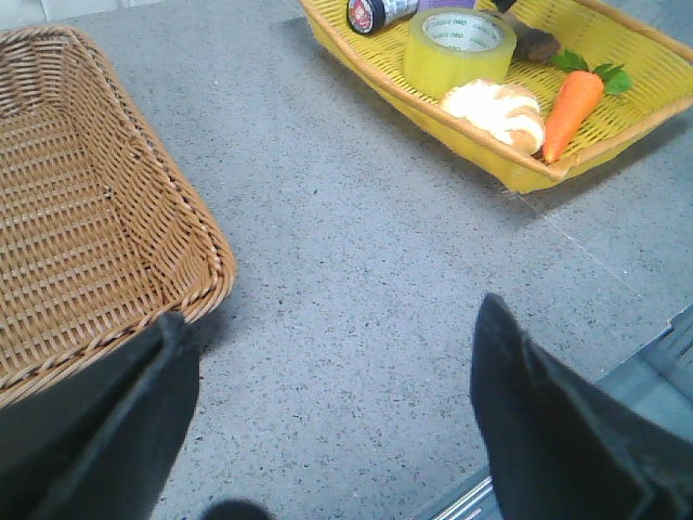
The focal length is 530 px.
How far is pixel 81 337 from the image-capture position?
0.327 meters

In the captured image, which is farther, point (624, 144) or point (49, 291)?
point (624, 144)

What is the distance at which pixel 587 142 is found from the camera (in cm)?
50.5

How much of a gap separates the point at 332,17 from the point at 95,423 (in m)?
0.611

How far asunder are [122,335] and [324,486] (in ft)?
0.440

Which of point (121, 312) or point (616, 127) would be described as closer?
point (121, 312)

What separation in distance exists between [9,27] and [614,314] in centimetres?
66.8

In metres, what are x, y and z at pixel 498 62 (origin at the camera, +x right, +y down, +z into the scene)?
(0.147, -0.169, 0.519)

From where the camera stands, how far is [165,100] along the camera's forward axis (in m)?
0.522

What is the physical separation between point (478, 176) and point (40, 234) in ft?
1.155

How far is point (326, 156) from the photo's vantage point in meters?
0.482

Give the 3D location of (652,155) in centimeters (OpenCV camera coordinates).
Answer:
(29.6, -7.8, 52.0)

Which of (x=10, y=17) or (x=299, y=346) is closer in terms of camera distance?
(x=299, y=346)

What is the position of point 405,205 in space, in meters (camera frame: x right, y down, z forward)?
(0.049, -0.026, 0.446)

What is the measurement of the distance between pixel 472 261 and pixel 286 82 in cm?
28.5

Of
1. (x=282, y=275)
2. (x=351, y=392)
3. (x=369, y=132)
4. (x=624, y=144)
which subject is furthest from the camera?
(x=369, y=132)

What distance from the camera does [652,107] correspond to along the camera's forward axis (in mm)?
539

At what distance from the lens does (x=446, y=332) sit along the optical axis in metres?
0.364

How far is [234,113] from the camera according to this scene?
517 mm

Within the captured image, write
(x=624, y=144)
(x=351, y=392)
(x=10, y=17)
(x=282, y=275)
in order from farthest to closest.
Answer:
(x=10, y=17), (x=624, y=144), (x=282, y=275), (x=351, y=392)

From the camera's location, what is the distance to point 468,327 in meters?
0.368

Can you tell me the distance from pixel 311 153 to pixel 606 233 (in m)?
0.262

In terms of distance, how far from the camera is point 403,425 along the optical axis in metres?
0.317
